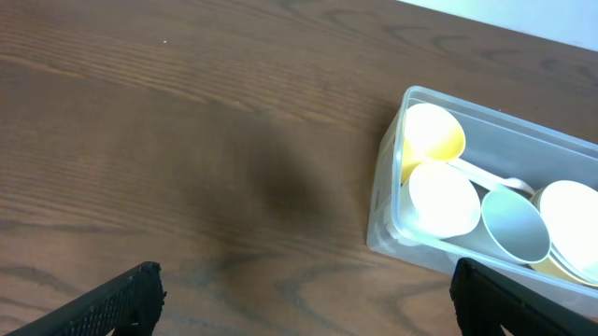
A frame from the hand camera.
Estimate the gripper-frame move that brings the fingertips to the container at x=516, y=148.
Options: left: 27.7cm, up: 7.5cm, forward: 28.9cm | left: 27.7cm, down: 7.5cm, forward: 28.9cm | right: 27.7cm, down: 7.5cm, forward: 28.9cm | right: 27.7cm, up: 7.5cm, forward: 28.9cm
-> right: 27.7cm, down: 7.5cm, forward: 28.9cm
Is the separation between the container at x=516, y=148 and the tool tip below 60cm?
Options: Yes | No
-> Yes
